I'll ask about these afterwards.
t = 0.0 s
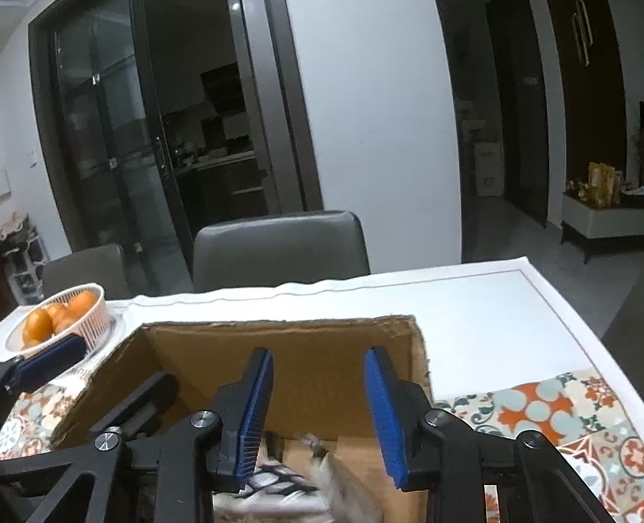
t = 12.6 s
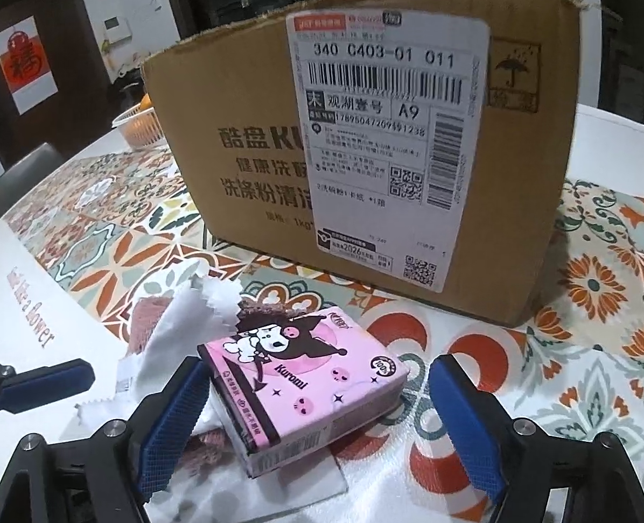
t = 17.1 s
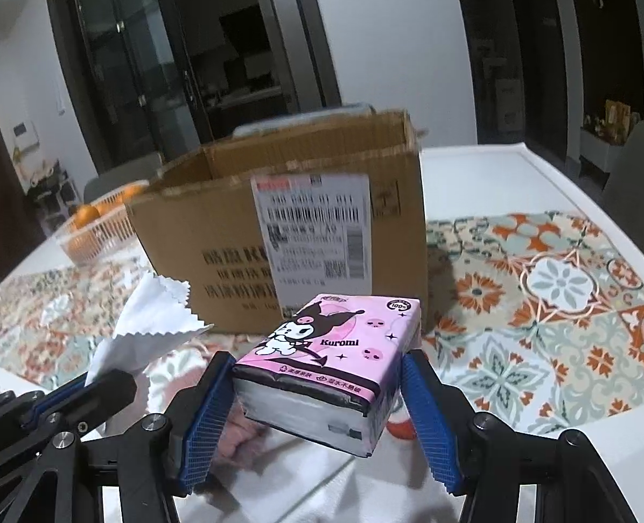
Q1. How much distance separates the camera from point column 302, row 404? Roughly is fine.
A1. The depth is 0.1 meters.

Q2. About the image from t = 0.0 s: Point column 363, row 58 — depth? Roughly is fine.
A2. I'd say 1.1 meters.

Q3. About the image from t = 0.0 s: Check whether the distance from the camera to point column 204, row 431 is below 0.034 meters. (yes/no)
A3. No

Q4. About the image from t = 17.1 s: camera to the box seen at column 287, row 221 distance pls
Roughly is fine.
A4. 0.2 meters from the camera.

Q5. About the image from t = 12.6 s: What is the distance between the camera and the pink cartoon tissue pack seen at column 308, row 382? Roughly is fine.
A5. The pink cartoon tissue pack seen at column 308, row 382 sits about 0.1 meters away.

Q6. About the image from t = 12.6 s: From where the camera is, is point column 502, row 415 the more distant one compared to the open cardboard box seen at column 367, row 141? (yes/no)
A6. No

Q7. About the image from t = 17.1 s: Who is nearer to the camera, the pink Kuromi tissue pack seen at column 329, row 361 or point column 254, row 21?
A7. the pink Kuromi tissue pack seen at column 329, row 361

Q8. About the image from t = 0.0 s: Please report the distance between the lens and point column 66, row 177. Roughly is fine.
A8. 1.5 meters from the camera.

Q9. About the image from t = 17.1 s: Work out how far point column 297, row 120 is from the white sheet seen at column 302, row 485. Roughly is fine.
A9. roughly 0.7 meters

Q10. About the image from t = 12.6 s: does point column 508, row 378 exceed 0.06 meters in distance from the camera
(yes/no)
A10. Yes

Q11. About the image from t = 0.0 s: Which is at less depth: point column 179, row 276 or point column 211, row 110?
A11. Point column 179, row 276.

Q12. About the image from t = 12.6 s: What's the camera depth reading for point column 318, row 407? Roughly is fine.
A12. About 0.1 meters.

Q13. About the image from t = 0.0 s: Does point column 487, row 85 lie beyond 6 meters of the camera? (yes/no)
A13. No

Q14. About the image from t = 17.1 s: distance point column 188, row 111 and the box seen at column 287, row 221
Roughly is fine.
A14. 1.7 meters or so.

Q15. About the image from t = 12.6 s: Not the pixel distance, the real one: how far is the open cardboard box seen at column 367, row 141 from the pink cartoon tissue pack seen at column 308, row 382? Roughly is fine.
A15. The distance is about 0.1 meters.

